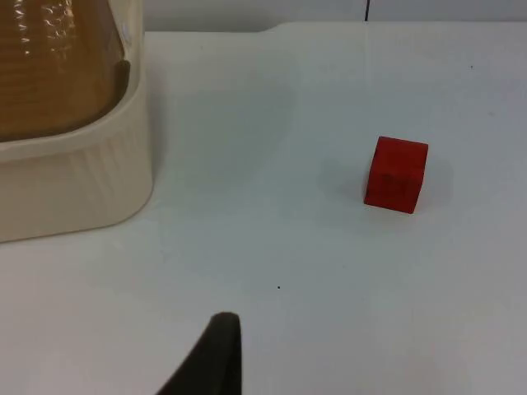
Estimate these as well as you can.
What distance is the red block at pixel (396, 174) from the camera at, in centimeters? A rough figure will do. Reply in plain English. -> From where the picture was taken, the red block at pixel (396, 174) is about 46 cm away.
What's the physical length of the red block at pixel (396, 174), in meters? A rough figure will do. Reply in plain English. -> Measured along its longest side, the red block at pixel (396, 174) is about 0.07 m.
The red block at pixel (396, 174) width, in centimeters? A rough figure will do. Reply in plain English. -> Measured across, the red block at pixel (396, 174) comes to 5 cm.
